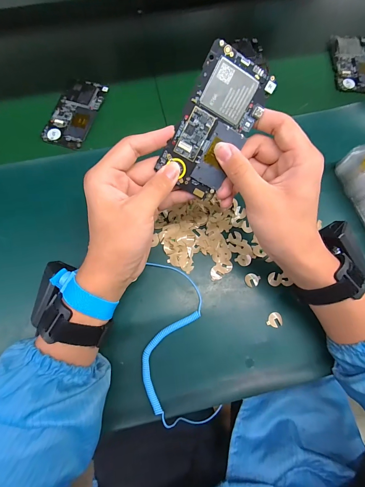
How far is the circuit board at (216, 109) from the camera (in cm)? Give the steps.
Opposite edges: (257, 40), (181, 190)
True span ≈ 15.8 cm
Span in pixels = sqrt((257 - 181)^2 + (190 - 40)^2) = 168 px
Focal length ≈ 250 px
Depth = focal length * true span / span in pixels = 250 * 15.8 / 168 = 23.5 cm
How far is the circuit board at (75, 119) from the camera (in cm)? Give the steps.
Opposite edges: (90, 81), (58, 145)
True span ≈ 11.1 cm
Span in pixels = sqrt((90 - 58)^2 + (145 - 81)^2) = 72 px
Depth = focal length * true span / span in pixels = 250 * 11.1 / 72 = 38.5 cm
